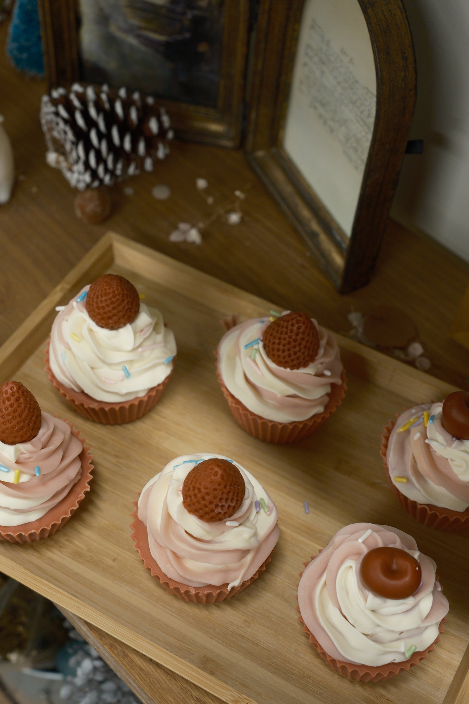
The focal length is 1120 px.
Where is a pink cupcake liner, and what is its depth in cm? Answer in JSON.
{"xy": [365, 669], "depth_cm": 51.8}
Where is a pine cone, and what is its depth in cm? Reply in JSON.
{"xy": [102, 134], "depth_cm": 67.9}
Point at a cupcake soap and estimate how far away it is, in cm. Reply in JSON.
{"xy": [371, 602], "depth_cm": 51.0}
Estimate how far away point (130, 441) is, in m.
0.597
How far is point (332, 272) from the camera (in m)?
0.674
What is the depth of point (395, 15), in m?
0.548
